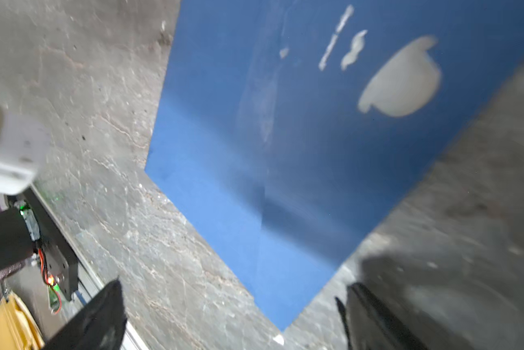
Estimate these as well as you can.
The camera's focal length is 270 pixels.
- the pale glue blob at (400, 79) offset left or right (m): 0.047 right
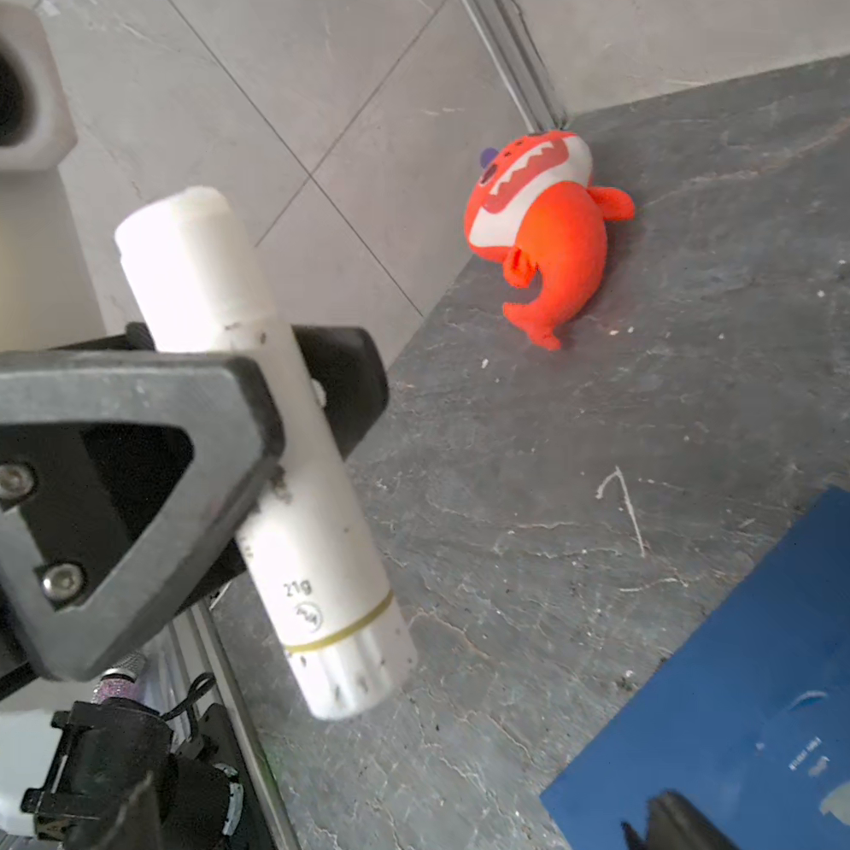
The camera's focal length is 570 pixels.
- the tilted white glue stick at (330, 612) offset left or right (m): 0.012 left
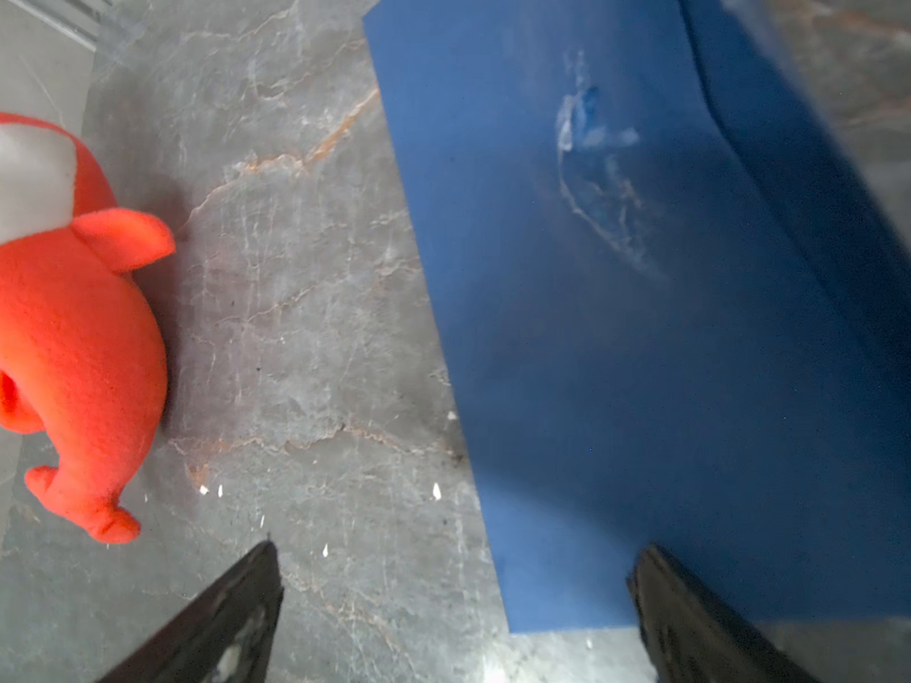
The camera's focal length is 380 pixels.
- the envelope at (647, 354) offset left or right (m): 0.051 right
